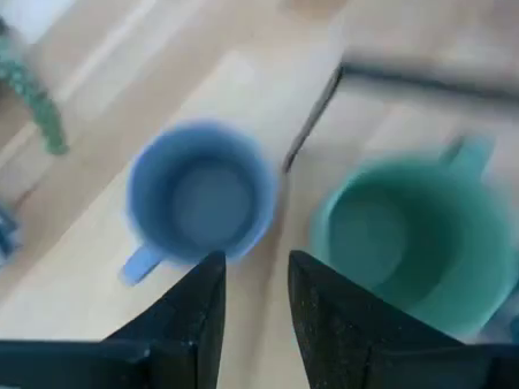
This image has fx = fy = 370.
Would the hand remain short of the teal mug at (414, 248) following a 290 millimetres forward move along its axis? (yes/no)
Answer: no
From the tips of the fingers, how far is it to the lavender mug at (199, 201)?
Answer: around 215 millimetres
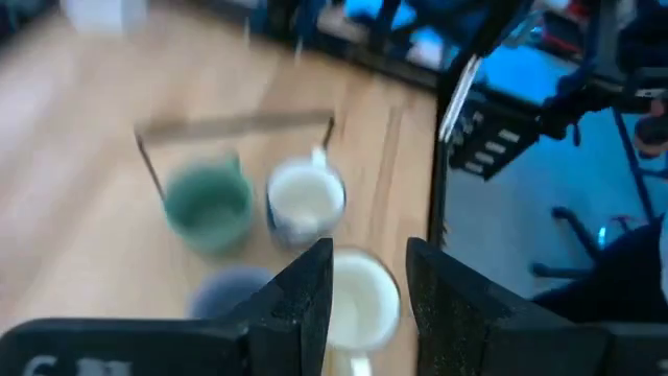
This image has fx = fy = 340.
Would the hand remain short of the white mug at (359, 298) following a 600 millimetres forward move along its axis? (yes/no)
Answer: no
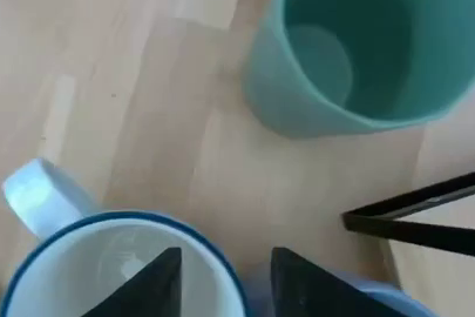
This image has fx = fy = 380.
Would the hand remain short of the teal mug at (373, 51) following a 200 millimetres forward move along its axis? (yes/no)
Answer: no
